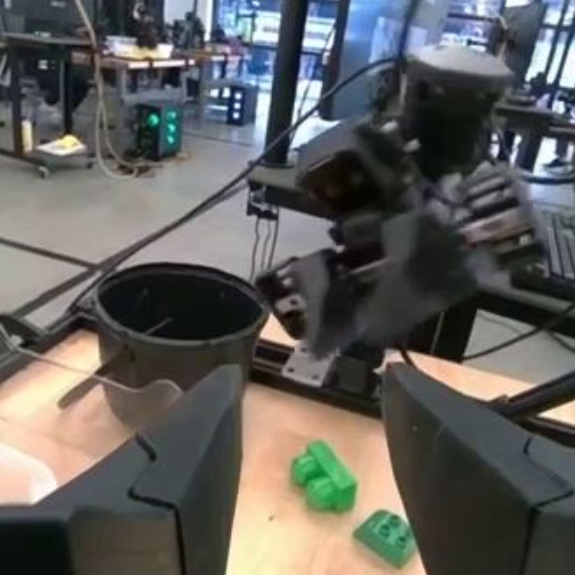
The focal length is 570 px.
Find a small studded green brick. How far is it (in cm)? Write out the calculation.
Location: (319, 475)
Opposite edges: (302, 454), (346, 510)
Size in pixels = √((346 - 302)² + (510 - 454)²) = 71 px
Physical size ≈ 6.5 cm
Depth = focal length × physical size / size in pixels = 570 × 6.5 / 71 = 52.2 cm
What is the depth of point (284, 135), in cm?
106.8
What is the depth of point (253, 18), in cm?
514.5
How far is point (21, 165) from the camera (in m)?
4.172
